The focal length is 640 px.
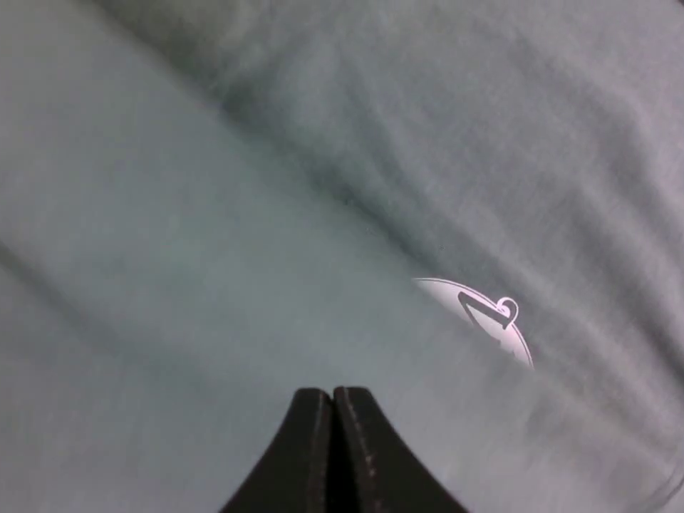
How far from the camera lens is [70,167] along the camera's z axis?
264 mm

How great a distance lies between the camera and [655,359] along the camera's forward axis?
0.822 ft

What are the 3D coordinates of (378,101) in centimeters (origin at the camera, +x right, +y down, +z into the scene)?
(1.5, -6.4, 27.1)

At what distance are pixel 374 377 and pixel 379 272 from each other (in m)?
0.041

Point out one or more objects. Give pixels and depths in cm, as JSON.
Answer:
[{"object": "logo", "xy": [486, 320], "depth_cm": 25.3}]

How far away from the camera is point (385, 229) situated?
0.260m

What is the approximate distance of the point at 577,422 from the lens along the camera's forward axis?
0.246 metres

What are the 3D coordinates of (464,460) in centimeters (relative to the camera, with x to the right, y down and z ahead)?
(4.6, 7.7, 24.4)

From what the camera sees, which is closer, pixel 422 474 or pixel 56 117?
pixel 422 474

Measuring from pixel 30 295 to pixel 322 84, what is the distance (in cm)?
14.7

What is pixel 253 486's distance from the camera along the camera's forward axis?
81 mm

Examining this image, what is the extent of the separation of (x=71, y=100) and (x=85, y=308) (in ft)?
0.294

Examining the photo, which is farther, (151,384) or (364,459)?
(151,384)

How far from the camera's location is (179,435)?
0.249 metres

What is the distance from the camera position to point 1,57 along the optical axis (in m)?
0.275

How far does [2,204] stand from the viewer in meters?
0.258

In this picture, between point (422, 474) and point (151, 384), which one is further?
point (151, 384)

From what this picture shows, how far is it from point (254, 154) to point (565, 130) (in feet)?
0.418
